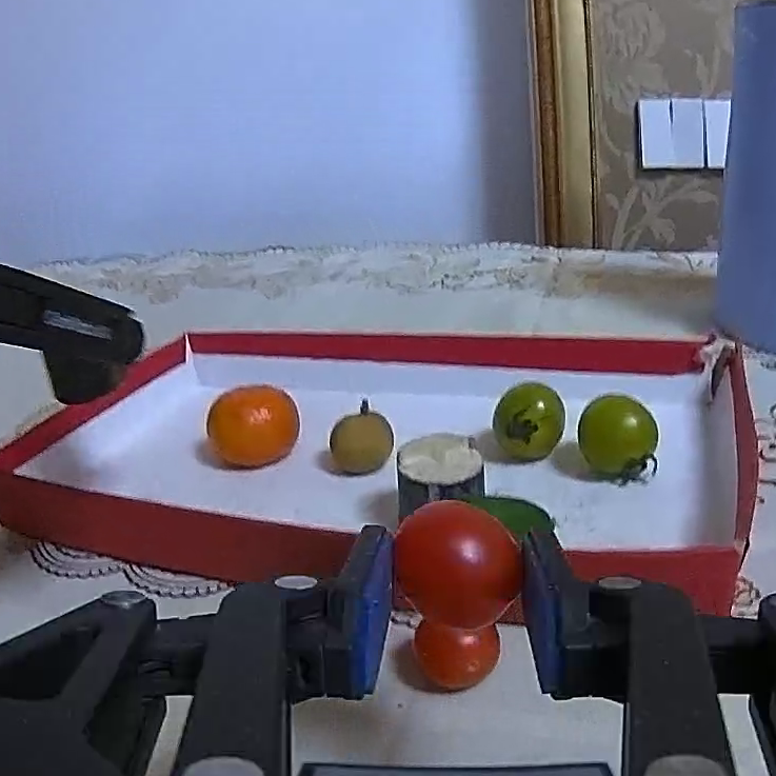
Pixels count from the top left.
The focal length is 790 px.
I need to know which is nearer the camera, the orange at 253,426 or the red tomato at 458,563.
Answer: The red tomato
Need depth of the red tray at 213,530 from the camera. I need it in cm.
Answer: Around 26.7cm
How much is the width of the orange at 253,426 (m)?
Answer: Around 0.045m
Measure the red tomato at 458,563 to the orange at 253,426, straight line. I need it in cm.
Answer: Around 23.9cm
